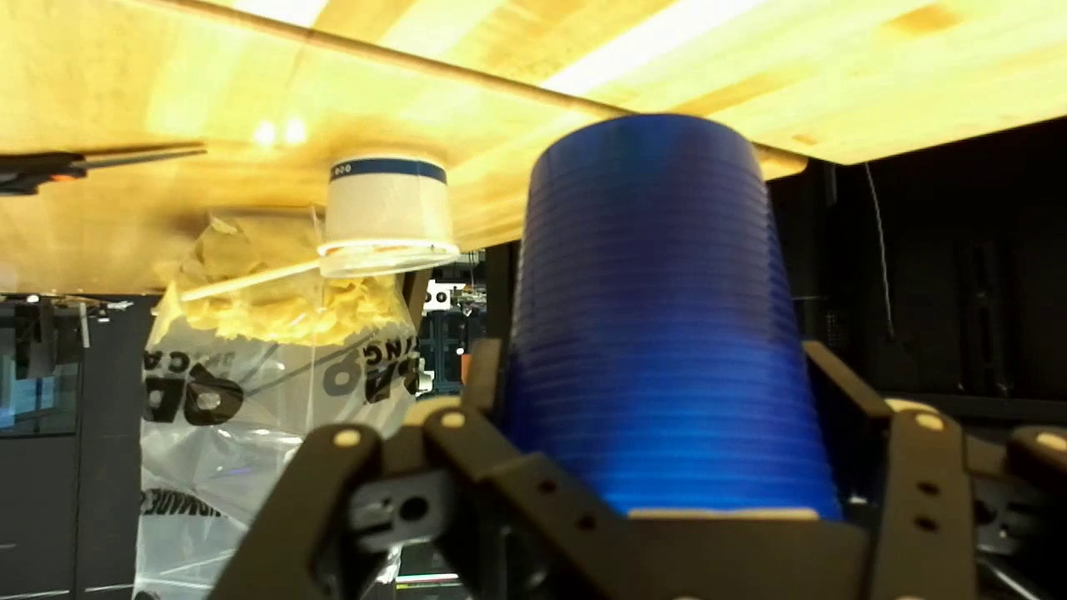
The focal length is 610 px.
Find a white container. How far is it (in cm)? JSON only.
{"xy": [387, 236], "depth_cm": 37.8}
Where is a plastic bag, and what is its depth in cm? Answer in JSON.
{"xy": [283, 357], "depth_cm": 55.8}
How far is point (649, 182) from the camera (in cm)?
14.6
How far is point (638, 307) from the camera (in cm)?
13.2
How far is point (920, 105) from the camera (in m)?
0.333
